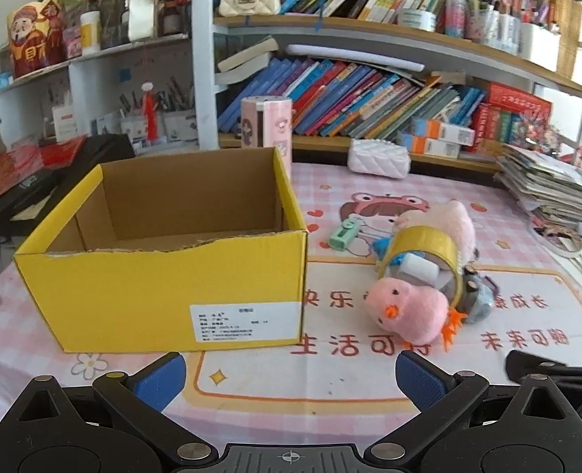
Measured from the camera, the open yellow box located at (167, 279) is 9 in away.
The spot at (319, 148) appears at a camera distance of 29 in.
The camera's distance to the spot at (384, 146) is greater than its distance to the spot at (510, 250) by 8 in.
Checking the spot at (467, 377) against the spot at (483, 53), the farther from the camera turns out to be the spot at (483, 53).
